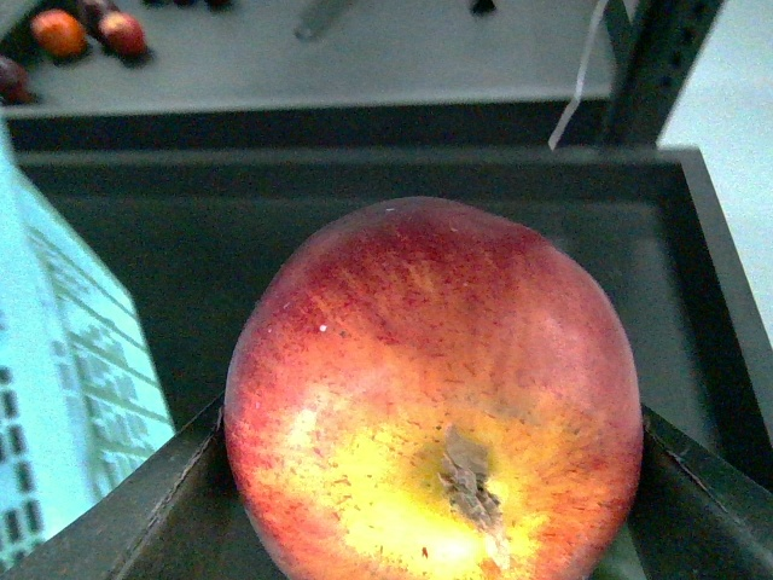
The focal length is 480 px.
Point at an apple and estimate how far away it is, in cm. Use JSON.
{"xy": [433, 410], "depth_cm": 6.3}
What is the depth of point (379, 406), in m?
0.063
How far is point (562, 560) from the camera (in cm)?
6.7
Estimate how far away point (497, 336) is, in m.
0.064
